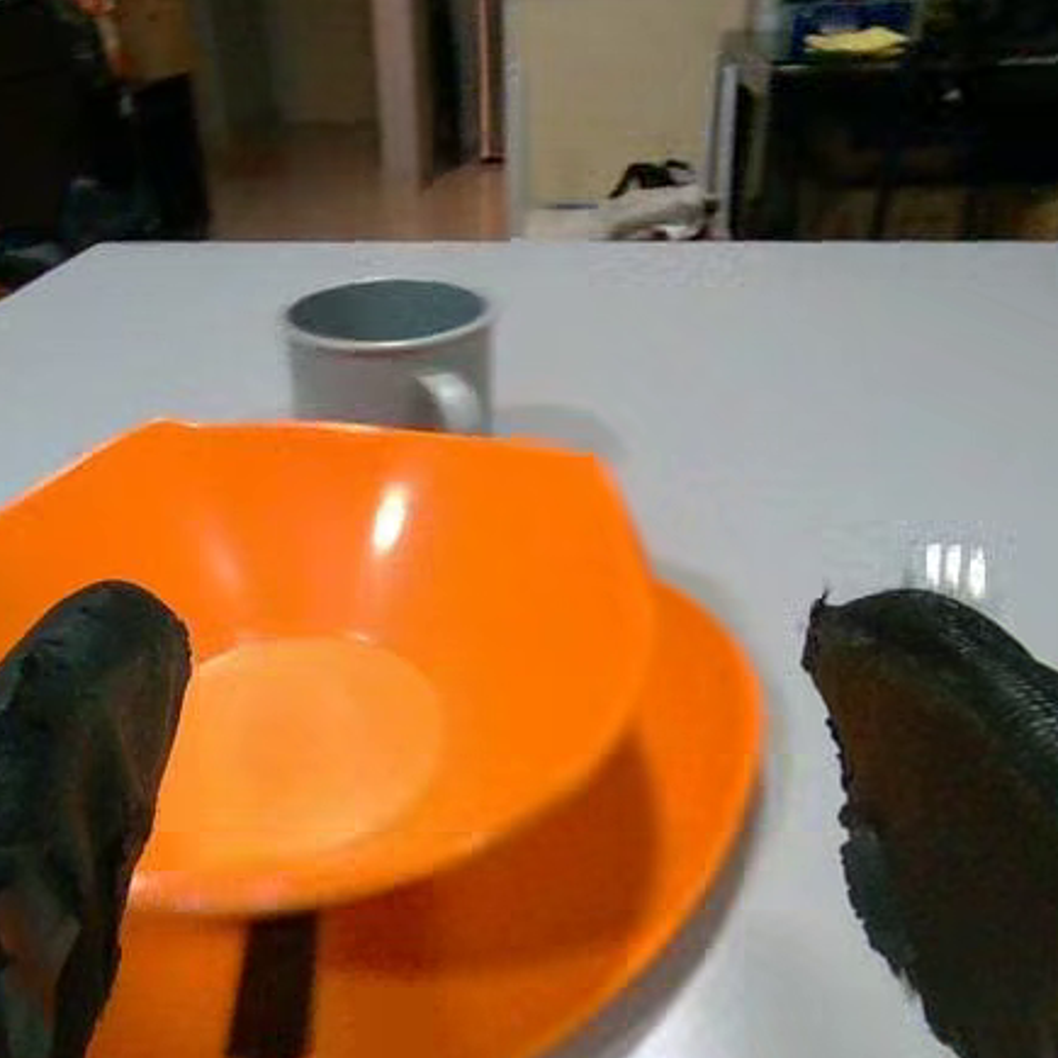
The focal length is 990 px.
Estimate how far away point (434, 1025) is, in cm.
19.6
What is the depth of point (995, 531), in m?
0.355
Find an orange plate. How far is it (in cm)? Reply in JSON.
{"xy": [626, 876], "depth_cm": 22.1}
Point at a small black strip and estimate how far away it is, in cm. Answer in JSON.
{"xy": [273, 986], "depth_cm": 20.8}
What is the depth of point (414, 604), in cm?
29.2
